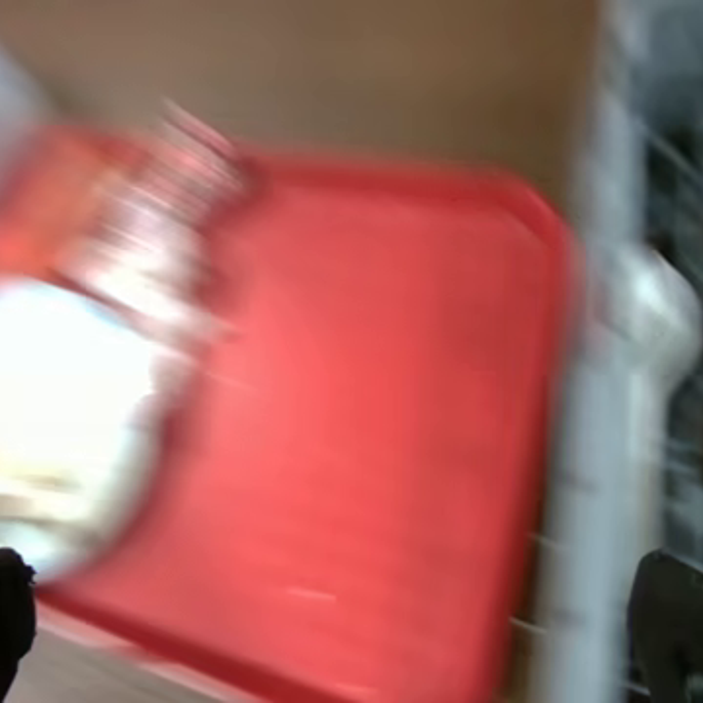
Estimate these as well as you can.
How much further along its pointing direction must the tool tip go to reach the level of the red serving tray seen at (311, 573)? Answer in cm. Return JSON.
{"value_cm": 18.3}
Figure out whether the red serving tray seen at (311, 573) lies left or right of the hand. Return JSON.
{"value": "left"}
